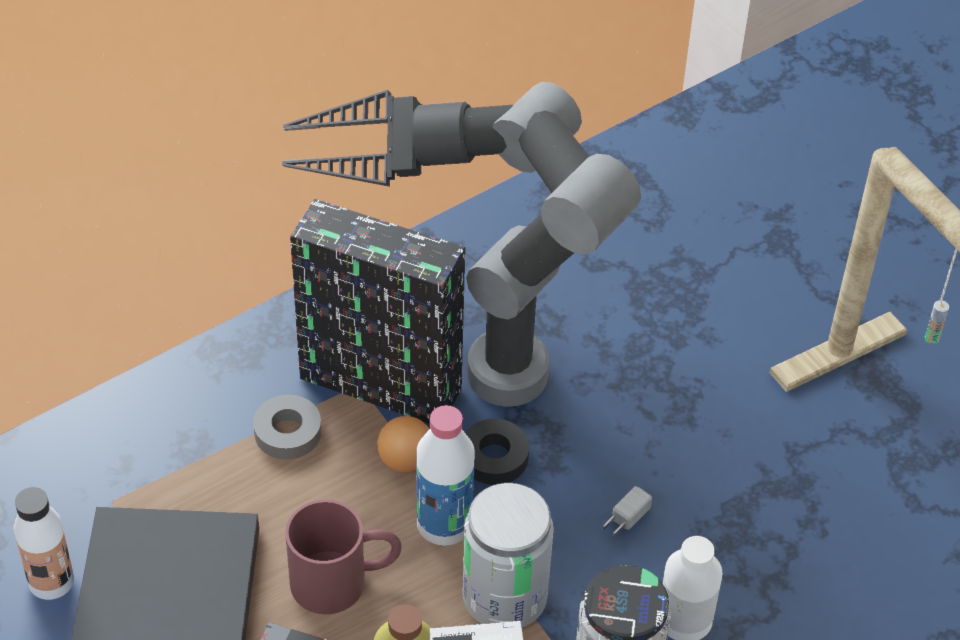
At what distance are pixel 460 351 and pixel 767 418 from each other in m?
0.330

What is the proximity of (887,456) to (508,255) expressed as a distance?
1.498 ft

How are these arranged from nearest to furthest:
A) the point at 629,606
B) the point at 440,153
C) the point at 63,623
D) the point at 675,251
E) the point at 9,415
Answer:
the point at 629,606 → the point at 63,623 → the point at 440,153 → the point at 675,251 → the point at 9,415

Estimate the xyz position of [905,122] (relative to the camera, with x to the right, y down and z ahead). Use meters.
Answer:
(0.505, -0.234, 2.424)

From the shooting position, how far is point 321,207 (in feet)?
6.582

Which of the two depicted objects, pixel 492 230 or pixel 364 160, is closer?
pixel 364 160

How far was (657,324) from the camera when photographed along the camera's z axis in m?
2.212

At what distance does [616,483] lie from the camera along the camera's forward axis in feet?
6.802

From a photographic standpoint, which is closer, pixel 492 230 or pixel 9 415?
pixel 492 230

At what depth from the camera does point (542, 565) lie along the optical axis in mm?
1892

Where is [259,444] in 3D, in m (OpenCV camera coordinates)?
(-0.225, 0.127, 2.086)

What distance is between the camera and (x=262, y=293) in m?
3.247

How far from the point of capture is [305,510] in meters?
1.942

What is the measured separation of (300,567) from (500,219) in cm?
55.6

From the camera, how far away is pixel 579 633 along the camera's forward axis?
1834 mm

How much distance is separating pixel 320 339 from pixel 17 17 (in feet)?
5.891

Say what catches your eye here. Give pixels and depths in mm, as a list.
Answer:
- mug [327, 541]: 1993 mm

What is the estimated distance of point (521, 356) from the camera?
6.886 feet
